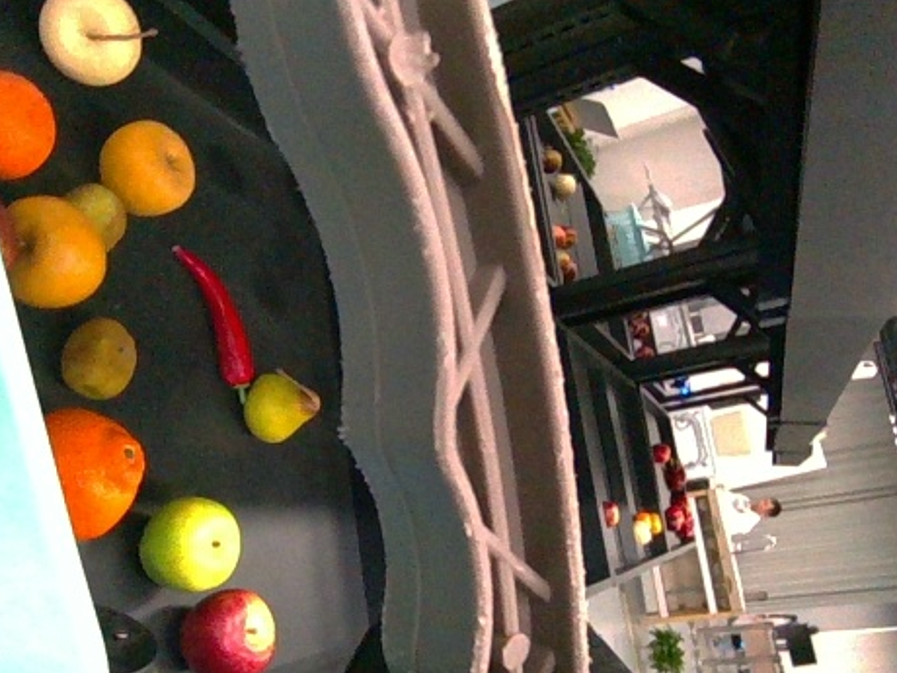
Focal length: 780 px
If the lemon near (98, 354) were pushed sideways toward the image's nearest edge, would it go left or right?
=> Left
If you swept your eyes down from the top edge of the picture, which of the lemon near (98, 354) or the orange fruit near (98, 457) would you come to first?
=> The lemon
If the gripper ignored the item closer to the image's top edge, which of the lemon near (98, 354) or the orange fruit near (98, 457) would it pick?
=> The orange fruit
